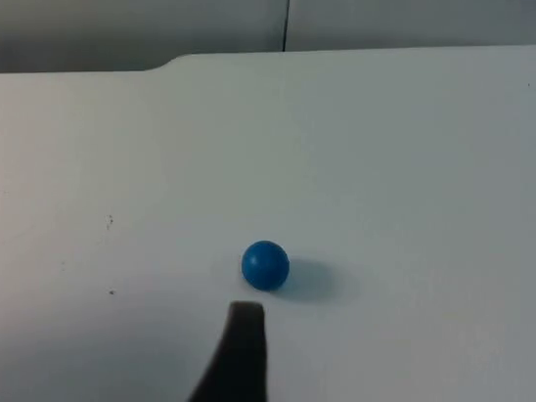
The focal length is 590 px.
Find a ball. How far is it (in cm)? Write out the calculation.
Pixel: (265, 265)
Edges: (265, 241), (265, 290)
Apparent size = 290 − 241 = 49 px
Real size ≈ 4.3 cm
Distance = focal length × real size / apparent size = 590 × 4.3 / 49 = 51.8 cm
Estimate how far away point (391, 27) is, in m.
0.78
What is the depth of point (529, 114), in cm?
67.2
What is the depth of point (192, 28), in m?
0.78
